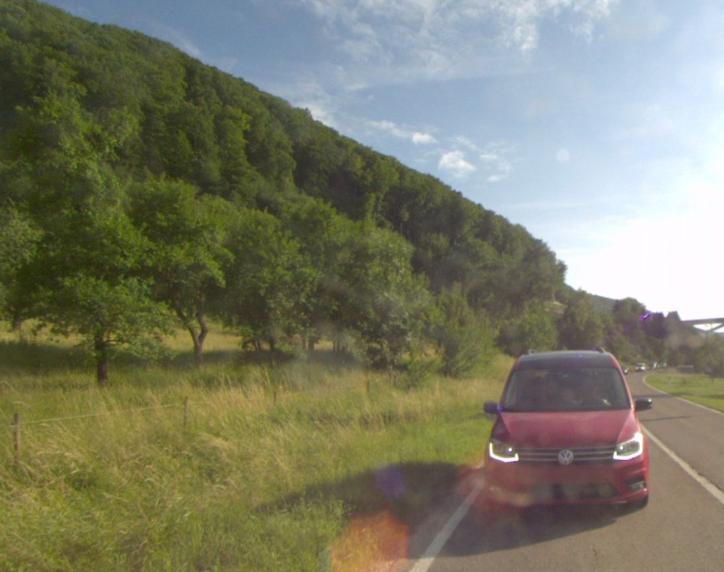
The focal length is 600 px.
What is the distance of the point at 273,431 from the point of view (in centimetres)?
1458

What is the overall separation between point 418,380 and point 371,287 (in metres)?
4.30

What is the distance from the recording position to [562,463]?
531 cm

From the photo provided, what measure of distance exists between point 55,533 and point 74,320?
15.3 meters

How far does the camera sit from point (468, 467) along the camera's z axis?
9649 millimetres

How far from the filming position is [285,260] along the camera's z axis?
26550mm

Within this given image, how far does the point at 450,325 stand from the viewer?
32646mm

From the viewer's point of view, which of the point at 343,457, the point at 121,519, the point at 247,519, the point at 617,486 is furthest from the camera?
the point at 343,457

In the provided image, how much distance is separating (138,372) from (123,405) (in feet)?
21.8

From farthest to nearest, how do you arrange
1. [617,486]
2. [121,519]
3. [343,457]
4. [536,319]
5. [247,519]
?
[536,319]
[343,457]
[121,519]
[247,519]
[617,486]

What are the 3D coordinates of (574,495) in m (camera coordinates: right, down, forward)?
(2.01, 2.00, 5.32)

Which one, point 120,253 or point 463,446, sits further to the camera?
point 120,253

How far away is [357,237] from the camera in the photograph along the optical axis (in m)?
31.5

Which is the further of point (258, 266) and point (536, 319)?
point (536, 319)

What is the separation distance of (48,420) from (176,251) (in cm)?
811

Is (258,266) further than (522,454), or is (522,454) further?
(258,266)

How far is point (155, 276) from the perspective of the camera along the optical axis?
76.1ft

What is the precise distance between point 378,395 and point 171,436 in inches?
414

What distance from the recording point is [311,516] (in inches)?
241

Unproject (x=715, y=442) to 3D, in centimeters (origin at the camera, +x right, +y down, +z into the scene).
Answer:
(727, 315, 1080)

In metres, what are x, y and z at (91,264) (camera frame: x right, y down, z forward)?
(-7.47, -0.42, 21.52)

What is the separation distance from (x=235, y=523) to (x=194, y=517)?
0.85 metres

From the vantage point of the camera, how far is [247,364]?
90.0 feet
